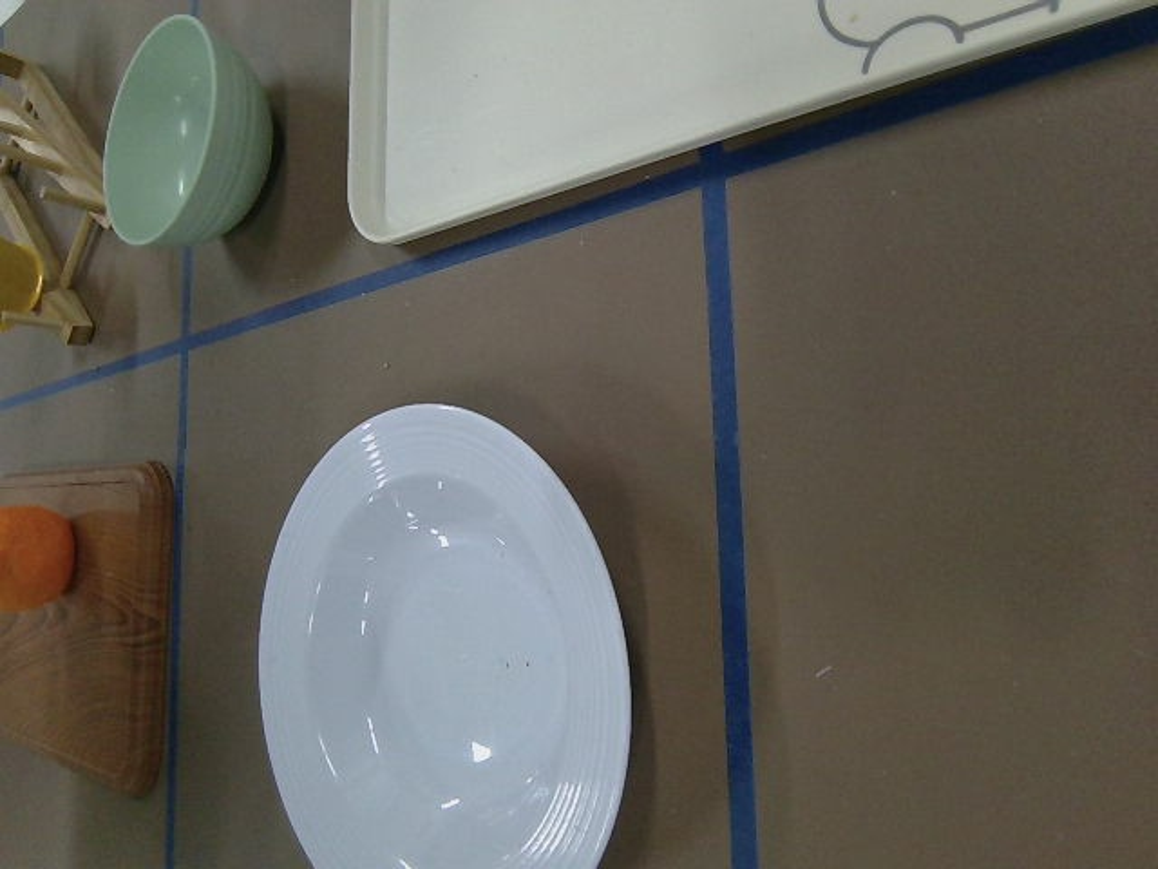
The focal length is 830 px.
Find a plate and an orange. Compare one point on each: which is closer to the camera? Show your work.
Plate: pixel (444, 652), depth ~ 37.6 cm
Orange: pixel (38, 544), depth ~ 58.3 cm
Comparison: 37.6 < 58.3
Closer to the camera: plate
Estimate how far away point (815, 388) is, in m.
0.29
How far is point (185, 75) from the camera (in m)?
0.51
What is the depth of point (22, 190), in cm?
76.1
